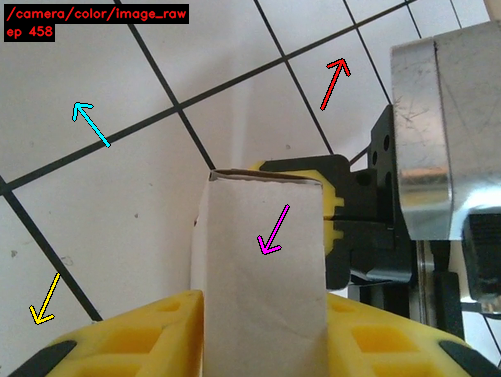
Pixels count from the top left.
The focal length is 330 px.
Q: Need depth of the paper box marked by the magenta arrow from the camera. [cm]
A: 7.0 cm
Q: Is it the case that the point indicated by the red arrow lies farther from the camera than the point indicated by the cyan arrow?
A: Yes
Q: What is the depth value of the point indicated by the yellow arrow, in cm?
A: 15.3 cm
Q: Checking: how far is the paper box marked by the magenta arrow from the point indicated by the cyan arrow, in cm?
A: 15.1 cm
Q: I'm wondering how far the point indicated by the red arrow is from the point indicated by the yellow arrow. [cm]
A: 28.5 cm
